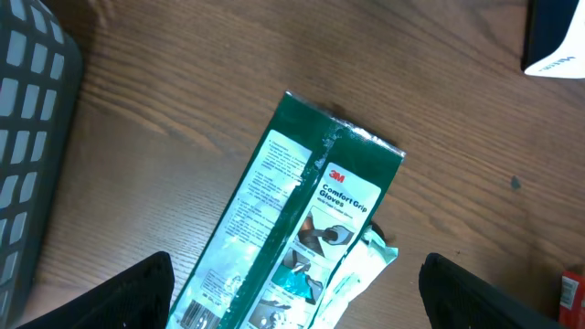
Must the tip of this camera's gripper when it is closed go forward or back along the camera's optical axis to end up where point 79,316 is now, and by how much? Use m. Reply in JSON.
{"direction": "back", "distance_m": 0.036}

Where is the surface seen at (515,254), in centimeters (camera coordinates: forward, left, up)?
(34.4, -26.0, -10.5)

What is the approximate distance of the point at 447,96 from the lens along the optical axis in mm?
330

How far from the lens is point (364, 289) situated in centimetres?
31.0

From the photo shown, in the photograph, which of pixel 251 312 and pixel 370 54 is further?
pixel 370 54

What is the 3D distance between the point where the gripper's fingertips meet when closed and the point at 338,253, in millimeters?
210

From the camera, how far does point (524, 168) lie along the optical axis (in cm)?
34.0

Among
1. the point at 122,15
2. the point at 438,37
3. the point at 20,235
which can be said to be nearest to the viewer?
the point at 20,235

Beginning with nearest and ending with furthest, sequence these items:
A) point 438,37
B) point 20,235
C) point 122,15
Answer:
point 20,235 < point 122,15 < point 438,37

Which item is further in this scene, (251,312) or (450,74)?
(450,74)

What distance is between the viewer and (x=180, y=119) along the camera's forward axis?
1.019 ft

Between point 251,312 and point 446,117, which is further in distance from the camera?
point 446,117

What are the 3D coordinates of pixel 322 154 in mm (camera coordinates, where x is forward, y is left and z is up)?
(301, -28, 10)

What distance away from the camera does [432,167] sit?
0.332m

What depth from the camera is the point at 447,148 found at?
1.091 ft

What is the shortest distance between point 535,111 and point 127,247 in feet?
1.571

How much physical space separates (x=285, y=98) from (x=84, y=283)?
0.290 meters

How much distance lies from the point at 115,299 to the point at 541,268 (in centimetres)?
44.4

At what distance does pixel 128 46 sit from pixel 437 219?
38.3 cm

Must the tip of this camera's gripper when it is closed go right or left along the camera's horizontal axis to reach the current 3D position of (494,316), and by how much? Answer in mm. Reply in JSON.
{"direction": "right", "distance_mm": 43}

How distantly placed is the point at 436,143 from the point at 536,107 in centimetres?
12.7

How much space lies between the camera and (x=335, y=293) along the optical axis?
30.5cm

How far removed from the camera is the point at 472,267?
1.120 feet

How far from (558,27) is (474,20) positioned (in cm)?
7.5

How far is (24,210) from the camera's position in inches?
10.10

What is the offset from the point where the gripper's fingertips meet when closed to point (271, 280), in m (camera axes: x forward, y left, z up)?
(0.200, 0.022, -0.081)

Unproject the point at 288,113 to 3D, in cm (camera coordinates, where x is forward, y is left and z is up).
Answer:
(31.2, 0.7, 5.4)
